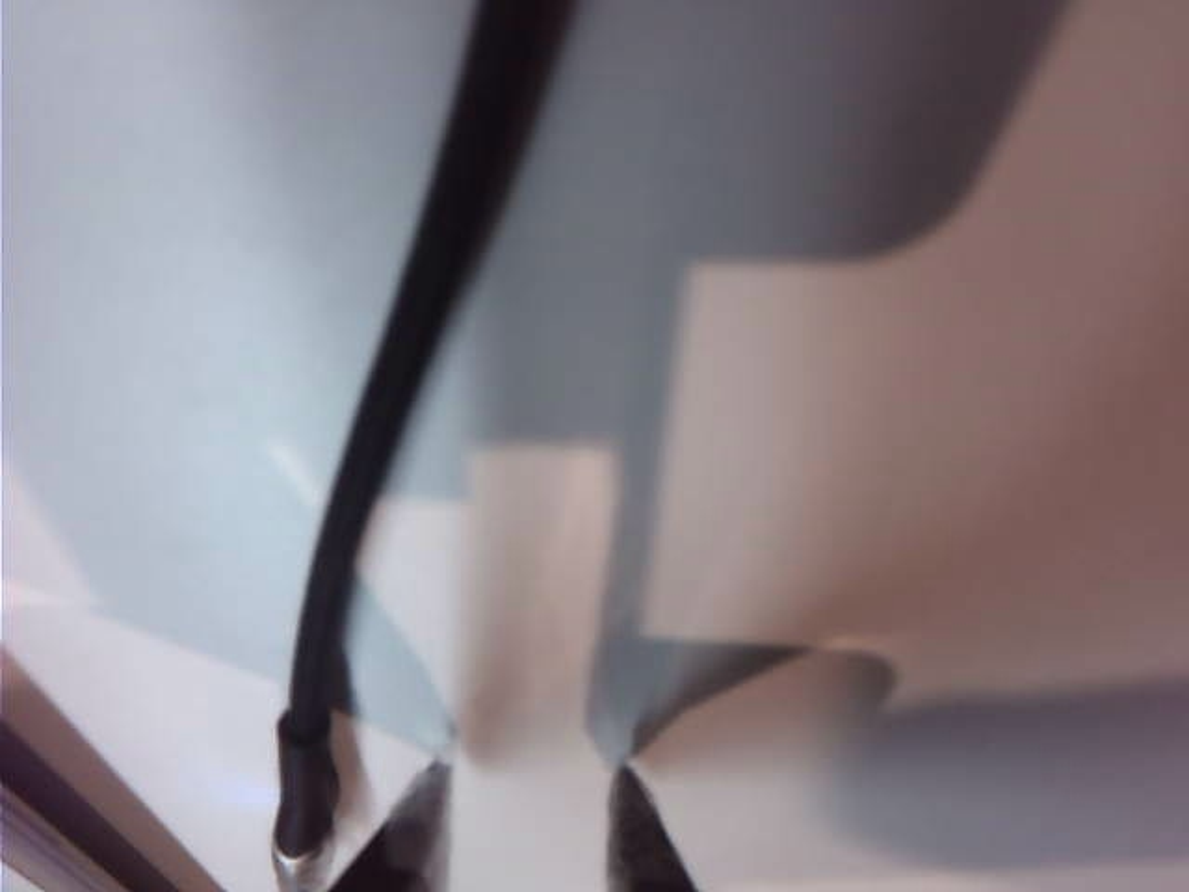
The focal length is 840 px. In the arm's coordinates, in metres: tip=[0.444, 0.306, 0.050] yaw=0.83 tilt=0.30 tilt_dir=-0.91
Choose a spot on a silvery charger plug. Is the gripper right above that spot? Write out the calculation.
Silvery charger plug: at (303, 818)
Going straight down, the gripper lands at: (533, 721)
Gap right in the image ~ -0.031 m
Gap up in the image ~ -0.020 m
Image right, in the arm's axes = (cos(yaw), sin(yaw)) = (cos(0.83), sin(0.83)) = (0.675, 0.738)
Image up, in the arm's axes = (-sin(yaw), cos(yaw)) = (-0.738, 0.675)
Move = gap right * image right + gap up * image up = -0.031 * (0.675, 0.738) + (-0.020) * (-0.738, 0.675) = (-0.006, -0.036) m
Goal = tip + move = (0.444, 0.306) + (-0.006, -0.036) = (0.438, 0.270) m
Length of the move = sqrt((-0.006)**2 + (-0.036)**2) = 0.036 m
Lined up (within 0.02 m)? 0.036 >= 0.02, so no
